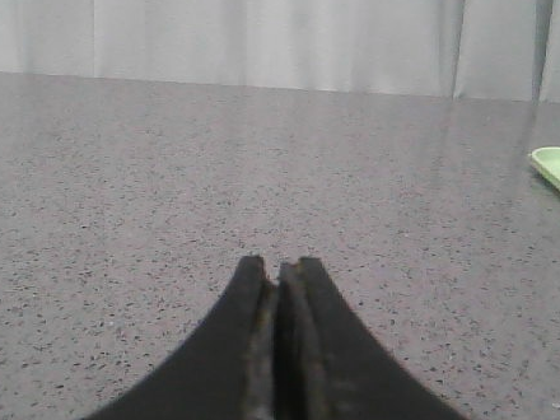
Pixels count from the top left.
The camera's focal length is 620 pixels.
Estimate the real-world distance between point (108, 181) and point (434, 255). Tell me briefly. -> The straight-line distance between point (108, 181) and point (434, 255) is 23.3cm.
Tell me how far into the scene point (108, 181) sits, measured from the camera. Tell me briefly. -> From the viewpoint of this photo, point (108, 181) is 45.1cm away.
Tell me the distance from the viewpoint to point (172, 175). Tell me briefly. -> From the viewpoint of this photo, point (172, 175) is 46.8cm away.
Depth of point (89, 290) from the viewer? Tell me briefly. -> The estimated depth of point (89, 290) from the camera is 31.7cm.
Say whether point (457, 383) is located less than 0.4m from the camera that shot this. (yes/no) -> yes
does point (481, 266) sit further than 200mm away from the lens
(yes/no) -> yes
